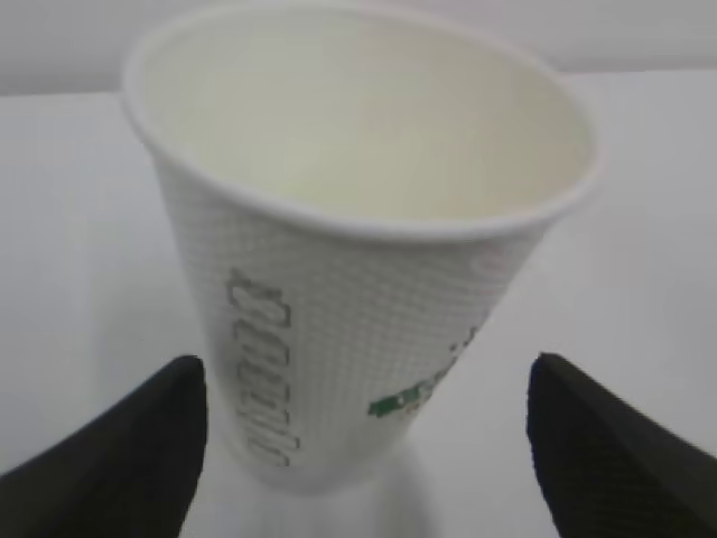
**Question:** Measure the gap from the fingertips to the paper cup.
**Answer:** 3.8 centimeters.

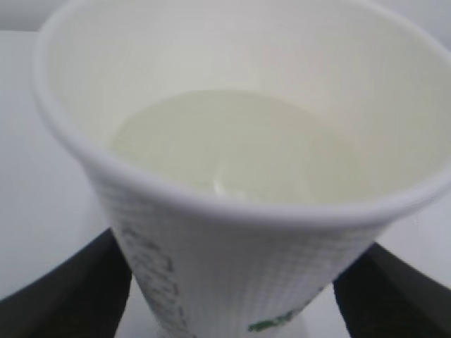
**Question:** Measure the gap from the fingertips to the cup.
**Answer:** 7.0 centimeters.

